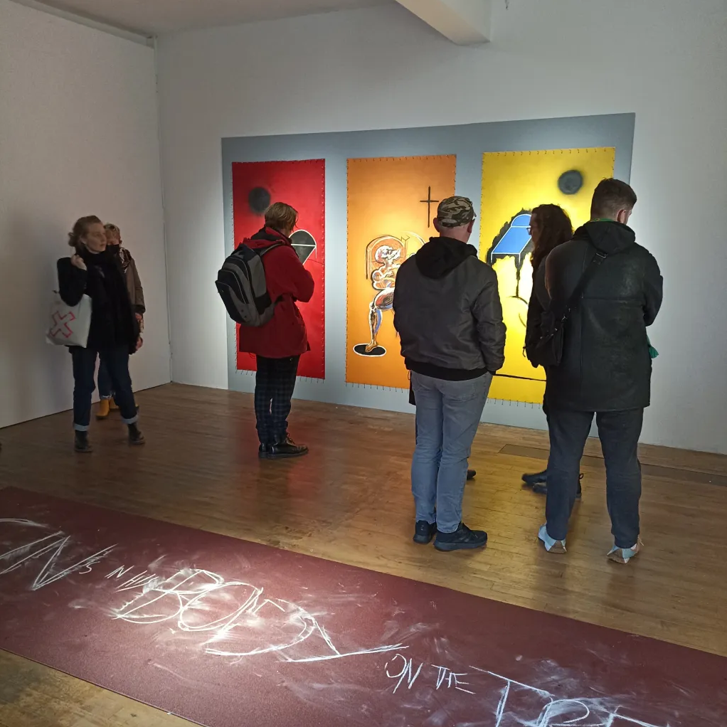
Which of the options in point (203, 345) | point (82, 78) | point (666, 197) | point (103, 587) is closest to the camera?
point (103, 587)

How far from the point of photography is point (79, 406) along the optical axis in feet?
14.6

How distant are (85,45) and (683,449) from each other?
5413 mm

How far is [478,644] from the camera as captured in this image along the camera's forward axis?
244cm

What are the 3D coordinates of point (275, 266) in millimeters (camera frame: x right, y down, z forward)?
(-518, -572, 4008)

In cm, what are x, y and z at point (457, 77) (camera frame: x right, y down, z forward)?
(68, -207, 493)

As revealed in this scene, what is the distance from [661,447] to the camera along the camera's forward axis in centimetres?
468

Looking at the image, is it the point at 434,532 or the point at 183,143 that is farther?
the point at 183,143

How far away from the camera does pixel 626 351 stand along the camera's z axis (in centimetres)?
276

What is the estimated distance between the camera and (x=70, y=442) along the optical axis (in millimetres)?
4695

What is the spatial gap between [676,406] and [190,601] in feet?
11.5

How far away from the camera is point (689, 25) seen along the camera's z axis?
4230mm

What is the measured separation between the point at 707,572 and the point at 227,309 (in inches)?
109

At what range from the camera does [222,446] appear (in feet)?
15.2

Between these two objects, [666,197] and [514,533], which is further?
[666,197]

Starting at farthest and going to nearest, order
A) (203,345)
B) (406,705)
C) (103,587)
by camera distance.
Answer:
(203,345) → (103,587) → (406,705)

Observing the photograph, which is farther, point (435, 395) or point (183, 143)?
point (183, 143)

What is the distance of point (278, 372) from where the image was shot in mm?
4270

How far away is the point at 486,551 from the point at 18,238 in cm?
401

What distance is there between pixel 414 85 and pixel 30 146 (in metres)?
2.88

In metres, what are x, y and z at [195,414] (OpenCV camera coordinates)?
(-1.35, 0.41, 5.45)

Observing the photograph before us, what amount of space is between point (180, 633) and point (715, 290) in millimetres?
3834

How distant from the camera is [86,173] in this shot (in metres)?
5.49
